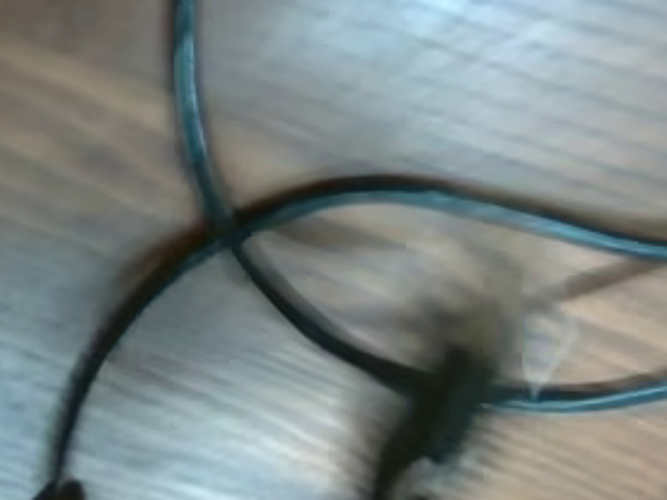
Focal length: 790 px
### Estimate depth: the spot at column 337, row 496. [inches] Tell me briefly.
7 in, roughly.

### Estimate depth: the spot at column 245, row 288. [inches] Tell me briefly.
6 in, roughly.

### Estimate depth: the spot at column 334, row 291. [inches] Tell me briefly.
6 in, roughly.

### Estimate depth: the dark plug at column 445, row 399. [inches] Tell me briefly.
7 in, roughly.

### Estimate depth: the spot at column 583, row 469. [inches] Tell me briefly.
7 in, roughly.

